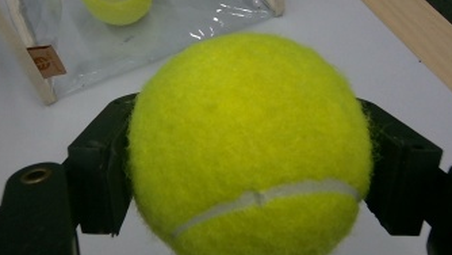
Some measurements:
1. how wide the small brown tag is (inches)?
0.7
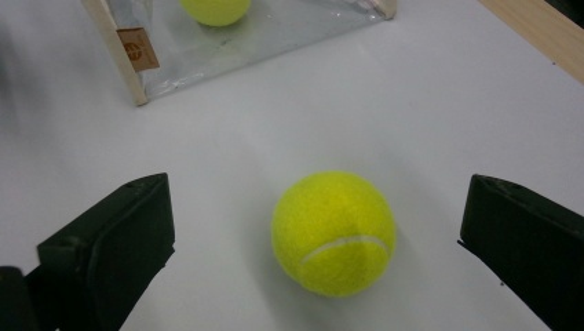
2. how wide the ball is (inches)?
2.5
